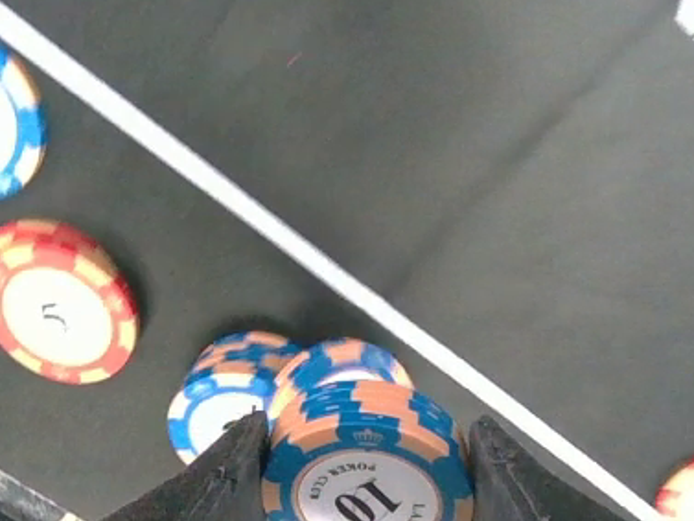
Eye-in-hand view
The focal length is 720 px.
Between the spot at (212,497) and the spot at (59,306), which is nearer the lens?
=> spot at (212,497)
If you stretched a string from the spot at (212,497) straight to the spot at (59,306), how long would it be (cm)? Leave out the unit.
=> 10.3
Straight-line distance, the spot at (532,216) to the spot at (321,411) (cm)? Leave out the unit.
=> 7.2
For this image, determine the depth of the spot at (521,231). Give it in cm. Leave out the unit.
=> 17.0
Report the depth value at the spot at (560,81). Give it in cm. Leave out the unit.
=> 15.4
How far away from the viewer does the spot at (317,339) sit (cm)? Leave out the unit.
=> 19.1
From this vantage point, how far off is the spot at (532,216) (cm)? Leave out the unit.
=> 16.8
